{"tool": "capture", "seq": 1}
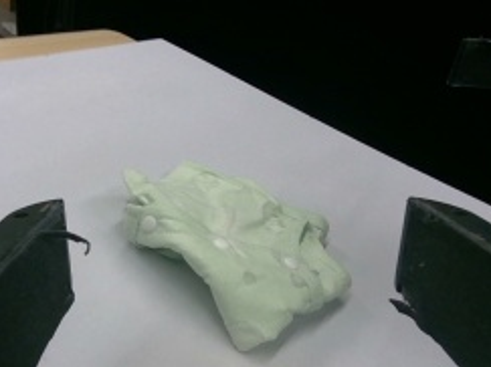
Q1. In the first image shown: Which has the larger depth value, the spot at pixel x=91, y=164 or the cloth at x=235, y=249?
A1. the spot at pixel x=91, y=164

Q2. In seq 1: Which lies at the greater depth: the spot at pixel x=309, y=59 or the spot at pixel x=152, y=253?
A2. the spot at pixel x=309, y=59

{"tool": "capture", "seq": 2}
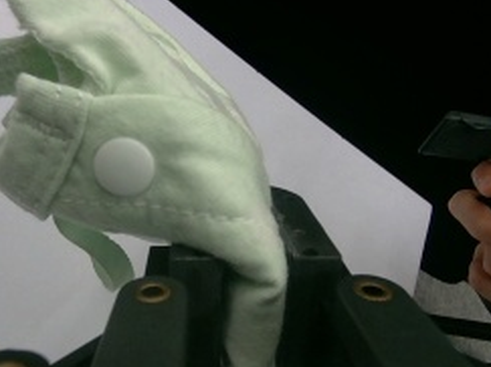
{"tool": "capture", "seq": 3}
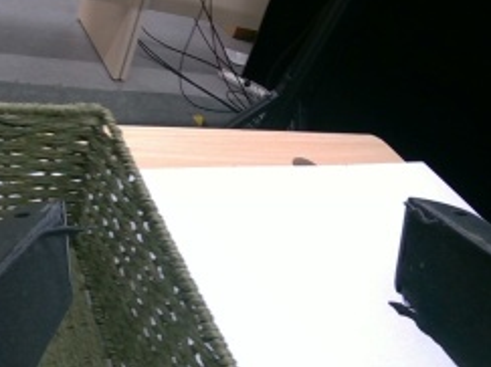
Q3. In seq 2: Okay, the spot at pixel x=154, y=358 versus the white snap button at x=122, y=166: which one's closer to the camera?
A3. the spot at pixel x=154, y=358

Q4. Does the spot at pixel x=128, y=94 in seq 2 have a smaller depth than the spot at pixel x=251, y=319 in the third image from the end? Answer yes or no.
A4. yes

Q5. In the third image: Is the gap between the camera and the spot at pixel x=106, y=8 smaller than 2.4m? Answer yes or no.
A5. yes

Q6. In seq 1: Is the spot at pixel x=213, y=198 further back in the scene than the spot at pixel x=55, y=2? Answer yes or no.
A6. no

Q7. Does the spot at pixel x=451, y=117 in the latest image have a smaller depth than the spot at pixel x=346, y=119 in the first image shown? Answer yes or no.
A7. no

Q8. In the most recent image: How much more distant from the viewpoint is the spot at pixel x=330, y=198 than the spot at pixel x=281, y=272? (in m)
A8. approximately 0.138m

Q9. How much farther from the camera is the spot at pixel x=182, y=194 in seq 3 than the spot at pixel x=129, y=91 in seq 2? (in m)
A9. 0.364m

